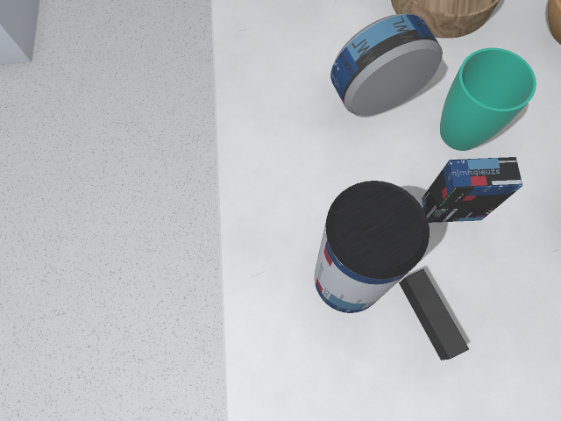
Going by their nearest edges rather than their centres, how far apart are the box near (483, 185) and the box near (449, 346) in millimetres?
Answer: 44
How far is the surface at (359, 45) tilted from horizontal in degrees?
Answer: 37
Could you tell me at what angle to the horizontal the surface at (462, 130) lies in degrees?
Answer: 84
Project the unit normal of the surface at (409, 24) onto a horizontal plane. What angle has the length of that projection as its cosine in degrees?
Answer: 72
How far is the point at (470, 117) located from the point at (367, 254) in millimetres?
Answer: 171
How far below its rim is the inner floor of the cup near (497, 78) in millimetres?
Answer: 72
